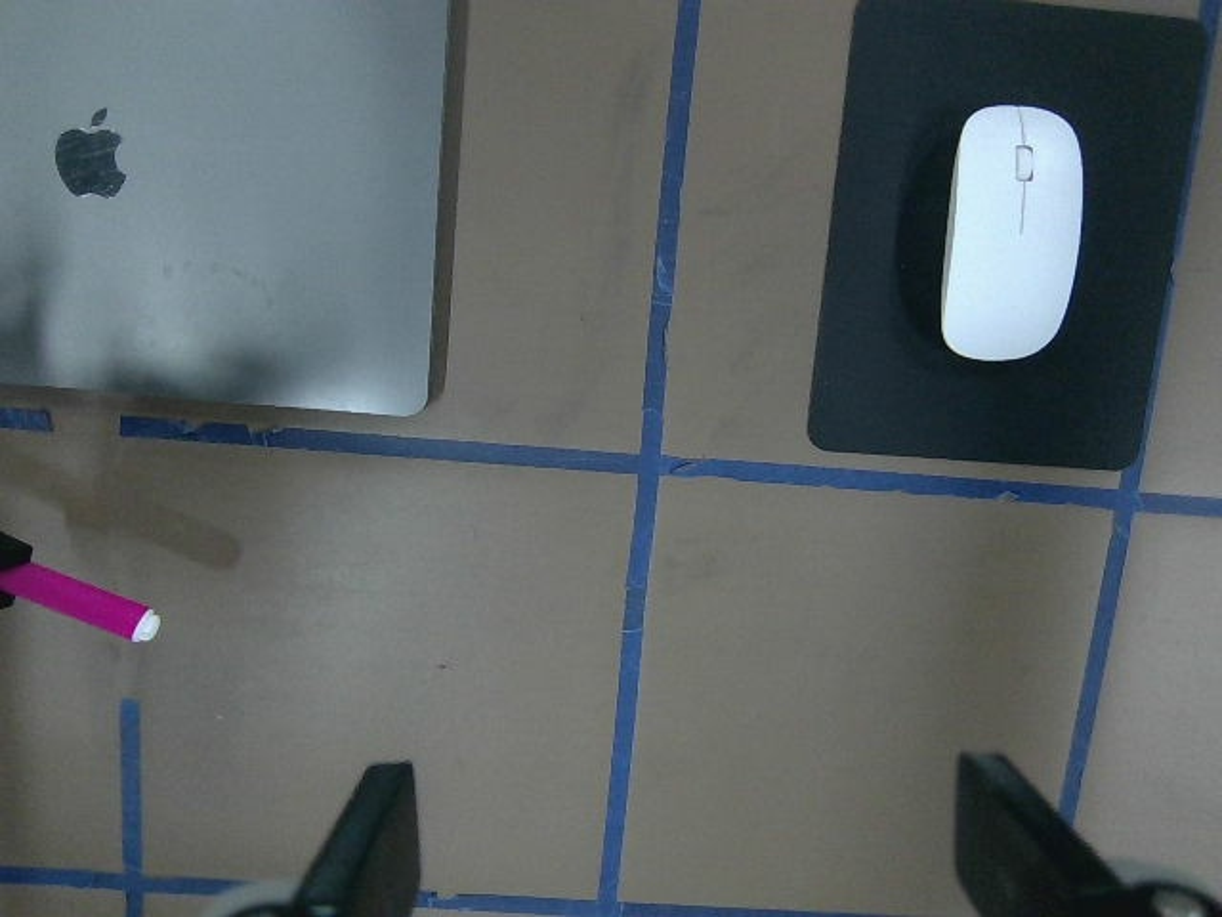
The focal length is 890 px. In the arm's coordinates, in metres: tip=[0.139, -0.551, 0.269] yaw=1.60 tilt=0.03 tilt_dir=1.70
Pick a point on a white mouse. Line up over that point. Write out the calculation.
White mouse: at (1016, 186)
Where the gripper would land: (623, 517)
Offset right in the image: about 0.173 m
Offset up in the image: about 0.148 m
Image right, in the arm's axes = (cos(yaw), sin(yaw)) = (cos(1.60), sin(1.60)) = (-0.029, 1.000)
Image up, in the arm's axes = (-sin(yaw), cos(yaw)) = (-1.000, -0.029)
Move = offset right * image right + offset up * image up = 0.173 * (-0.029, 1.000) + 0.148 * (-1.000, -0.029) = (-0.153, 0.169) m
Goal = tip + move = (0.139, -0.551) + (-0.153, 0.169) = (-0.014, -0.382) m
Length of the move = sqrt((-0.153)^2 + 0.169^2) = 0.228 m
Lined up before moving (within 0.02 m)? 0.228 >= 0.02, so no
